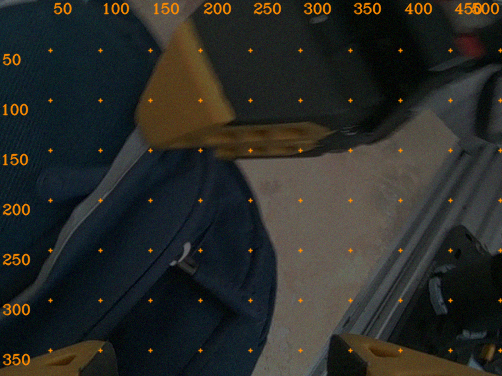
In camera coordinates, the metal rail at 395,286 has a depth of 36.5 centimeters.
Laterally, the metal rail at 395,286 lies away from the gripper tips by 17.1 centimeters to the right.
